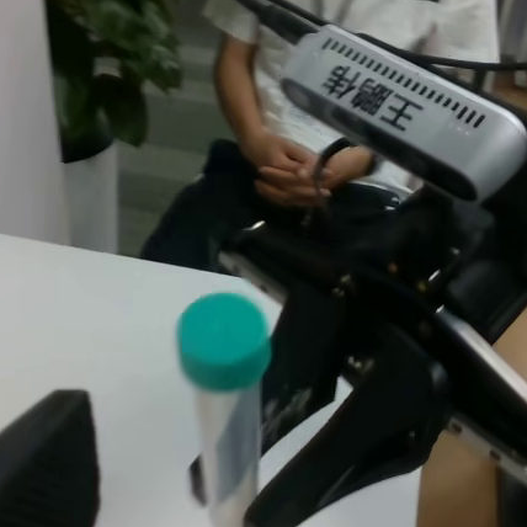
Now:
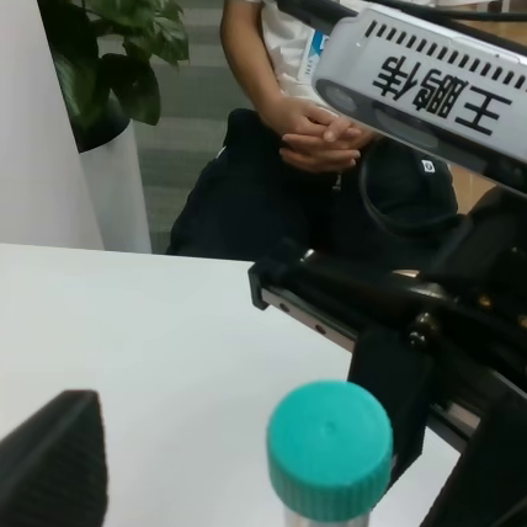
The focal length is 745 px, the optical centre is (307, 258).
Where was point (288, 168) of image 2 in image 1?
[261, 199]
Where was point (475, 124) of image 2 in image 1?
[394, 122]
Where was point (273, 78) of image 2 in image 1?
[258, 113]
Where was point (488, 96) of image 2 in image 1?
[406, 102]
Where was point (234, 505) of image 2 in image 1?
[171, 483]
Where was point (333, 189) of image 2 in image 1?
[301, 223]
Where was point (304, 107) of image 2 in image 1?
[283, 144]
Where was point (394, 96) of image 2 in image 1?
[338, 96]
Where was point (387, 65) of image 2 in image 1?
[335, 72]
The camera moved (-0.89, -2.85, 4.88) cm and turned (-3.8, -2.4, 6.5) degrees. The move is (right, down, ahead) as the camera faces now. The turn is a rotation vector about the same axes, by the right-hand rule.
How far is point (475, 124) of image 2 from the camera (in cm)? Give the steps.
Match in image 1: (394, 122)
Lens distortion: small
Corrected for the turn = (394, 122) rotated by (3.8, 2.4, -6.5) degrees = (408, 58)
Shift in x = 408 − 475 = -67 px
Pixels from centre = 408 − 307 = 101 px
Depth = (focal length × move right − pixels from centre × move ahead) ÷ shift = (745 × (-0.89) − 101 × 4.88) ÷ (-67) = (-663.05 − 492.88) ÷ (-67) = -1155.93 ÷ (-67) = 17.3 cm
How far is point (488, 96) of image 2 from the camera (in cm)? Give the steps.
Match in image 1: (406, 102)
Lens distortion: small
Corrected for the turn = (406, 102) rotated by (3.8, 2.4, -6.5) degrees = (418, 36)
Shift in x = 418 − 488 = -70 px
Pixels from centre = 418 − 307 = 111 px
Depth = (focal length × move right − pixels from centre × move ahead) ÷ shift = (745 × (-0.89) − 111 × 4.88) ÷ (-70) = (-663.05 − 541.68) ÷ (-70) = -1204.73 ÷ (-70) = 17.2 cm
